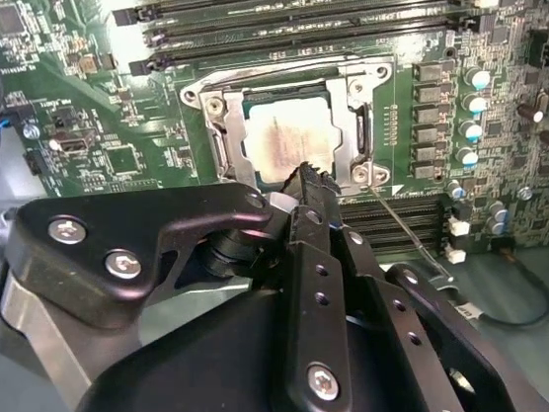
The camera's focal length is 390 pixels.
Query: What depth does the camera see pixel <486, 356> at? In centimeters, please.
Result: 9.3 centimeters
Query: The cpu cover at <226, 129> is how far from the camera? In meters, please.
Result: 0.197 meters
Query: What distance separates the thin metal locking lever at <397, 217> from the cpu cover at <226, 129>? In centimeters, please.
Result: 10.9 centimeters
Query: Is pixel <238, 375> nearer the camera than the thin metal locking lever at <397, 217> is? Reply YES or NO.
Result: YES
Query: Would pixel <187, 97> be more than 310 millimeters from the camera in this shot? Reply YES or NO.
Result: NO
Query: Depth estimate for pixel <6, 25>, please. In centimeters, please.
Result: 18.1 centimeters
